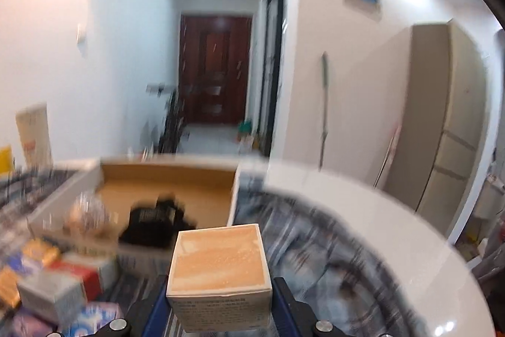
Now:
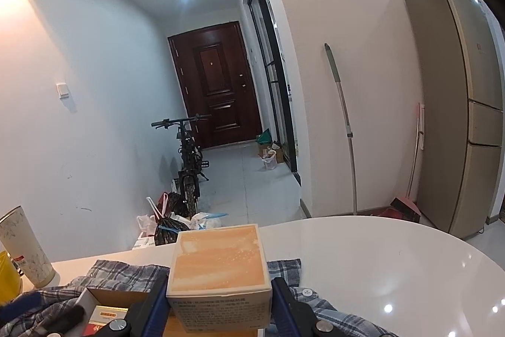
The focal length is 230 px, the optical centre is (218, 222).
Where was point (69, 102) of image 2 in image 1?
[83, 47]
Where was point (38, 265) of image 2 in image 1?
[44, 155]
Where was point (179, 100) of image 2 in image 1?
[175, 74]
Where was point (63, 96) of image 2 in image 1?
[80, 41]
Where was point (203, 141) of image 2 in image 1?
[187, 116]
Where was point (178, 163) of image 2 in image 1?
[159, 131]
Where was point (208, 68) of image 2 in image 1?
[210, 51]
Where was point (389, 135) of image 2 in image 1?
[360, 145]
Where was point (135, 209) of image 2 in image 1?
hidden
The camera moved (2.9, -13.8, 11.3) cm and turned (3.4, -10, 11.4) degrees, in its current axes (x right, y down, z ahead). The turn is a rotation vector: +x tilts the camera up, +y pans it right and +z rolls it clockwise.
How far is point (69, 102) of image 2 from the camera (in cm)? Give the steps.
Match in image 1: (83, 47)
Lens distortion: too large to triangulate
Estimated depth ≈ 95.9 cm
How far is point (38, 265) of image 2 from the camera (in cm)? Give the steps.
Match in image 1: (44, 155)
Lens distortion: too large to triangulate
Estimated depth ≈ 36.1 cm
